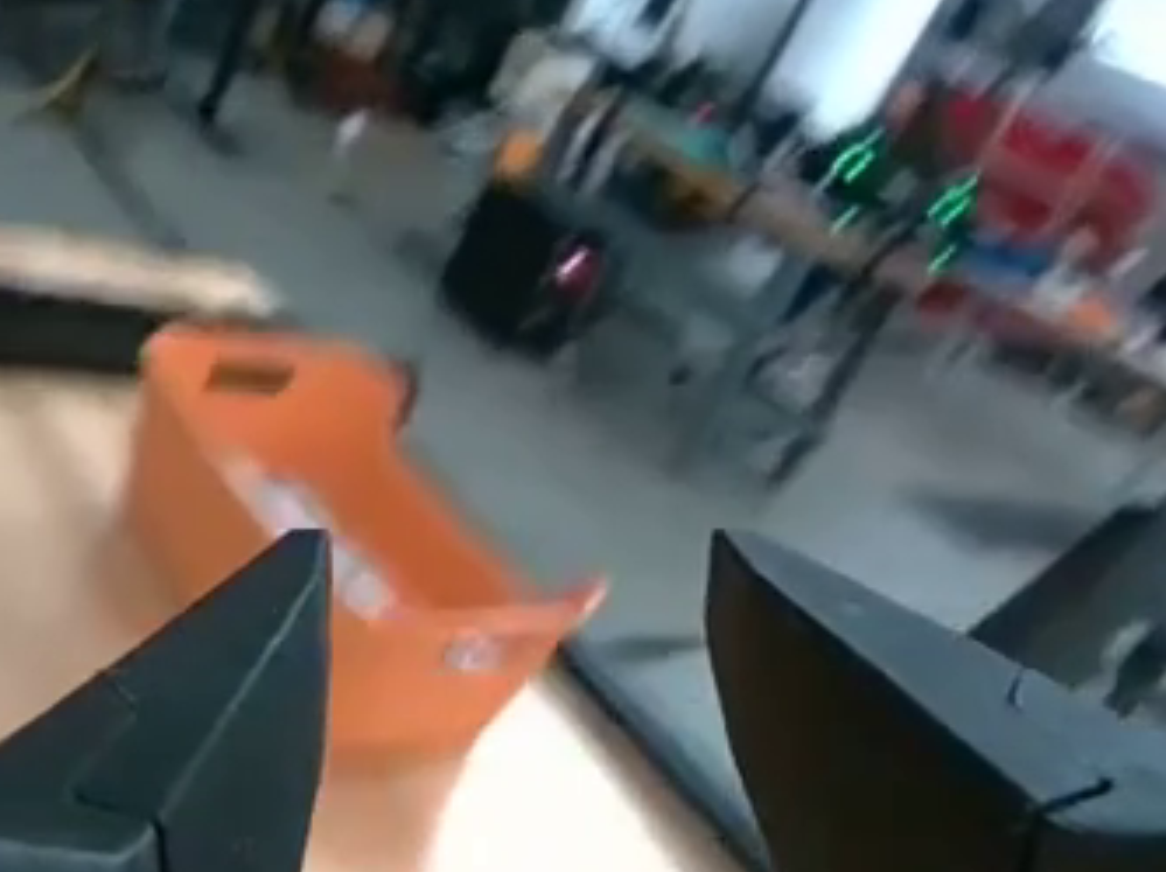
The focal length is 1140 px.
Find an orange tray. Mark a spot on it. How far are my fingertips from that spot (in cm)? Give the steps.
Where the fingertips would meet: at (546, 586), depth ≈ 10.9 cm
Orange tray: at (271, 404), depth ≈ 55.9 cm
Ahead = object depth - fingertip depth = 55.9 - 10.9 = 45.0 cm
Right of the fingertips ≈ -9.1 cm
Down from the fingertips ≈ -1.3 cm
Total distance = sqrt(ahead^2 + right^2 + down^2) = sqrt(45.0^2 + (-9.1)^2 + (-1.3)^2) = 45.9 cm
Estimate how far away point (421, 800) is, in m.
0.429
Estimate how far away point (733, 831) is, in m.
0.474
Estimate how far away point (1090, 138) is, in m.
4.240
